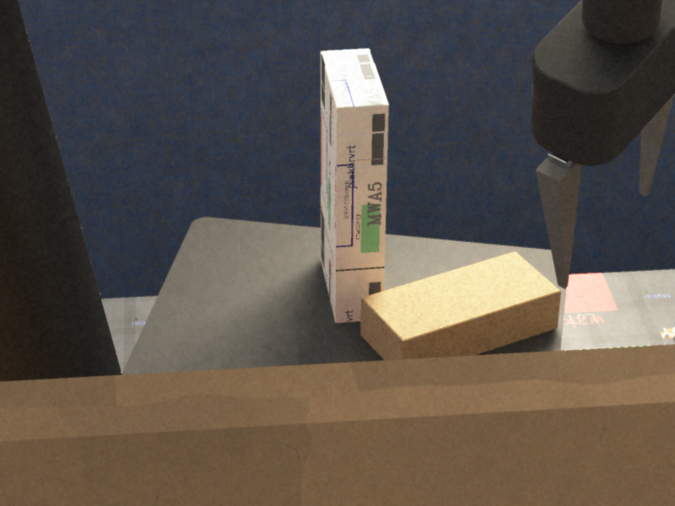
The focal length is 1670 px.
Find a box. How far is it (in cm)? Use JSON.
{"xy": [353, 180], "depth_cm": 115.7}
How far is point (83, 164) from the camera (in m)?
1.578
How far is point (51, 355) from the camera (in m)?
0.447
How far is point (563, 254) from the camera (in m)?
0.995
